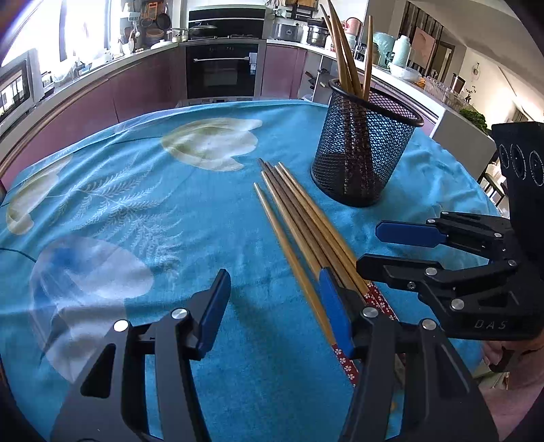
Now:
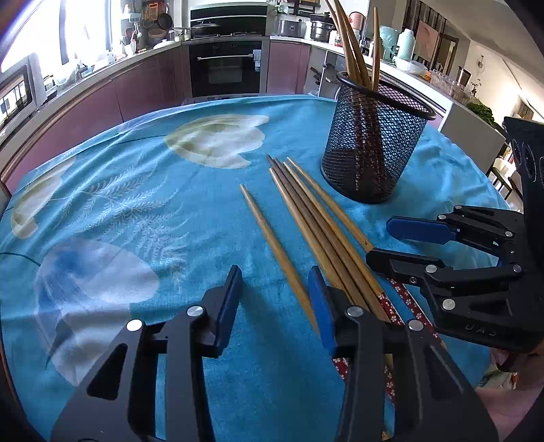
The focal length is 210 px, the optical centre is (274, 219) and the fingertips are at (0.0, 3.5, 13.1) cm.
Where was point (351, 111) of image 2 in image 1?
[342, 118]
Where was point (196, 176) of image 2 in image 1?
[190, 177]
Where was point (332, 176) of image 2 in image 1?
[322, 180]
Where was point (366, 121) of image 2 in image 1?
[355, 127]
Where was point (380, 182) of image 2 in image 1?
[368, 186]
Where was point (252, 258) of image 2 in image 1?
[244, 257]
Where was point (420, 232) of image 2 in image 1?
[410, 236]
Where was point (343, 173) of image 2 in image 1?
[332, 177]
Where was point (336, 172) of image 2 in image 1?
[326, 176]
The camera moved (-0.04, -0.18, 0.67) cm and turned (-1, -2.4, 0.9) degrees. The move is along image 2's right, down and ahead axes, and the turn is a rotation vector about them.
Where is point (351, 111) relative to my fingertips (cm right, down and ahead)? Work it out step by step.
In image 1: (342, 118)
Lens distortion: too large to triangulate
Depth by eye ≈ 13.6 cm
Right of the camera ≈ 5.9 cm
Down from the camera ≈ -8.2 cm
Offset = (right, down, depth) − fingertips = (5.9, -8.2, 13.6) − (0.0, 3.5, 13.1) = (5.9, -11.7, 0.5) cm
If I closed now, would that point be between the fingertips? no
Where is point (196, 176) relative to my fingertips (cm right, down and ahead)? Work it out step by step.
In image 1: (190, 177)
Lens distortion: small
Without the rotation = (190, 177) rotated by (1, 2.4, -0.9) degrees = (199, 175)
Disparity in x = 199 − 196 = 3 px, too small to triangulate
Depth by eye ≈ 18.4 cm
Right of the camera ≈ -7.3 cm
Down from the camera ≈ -4.0 cm
Offset = (right, down, depth) − fingertips = (-7.3, -4.0, 18.4) − (0.0, 3.5, 13.1) = (-7.3, -7.5, 5.3) cm
If I closed now, would that point be between the fingertips? no
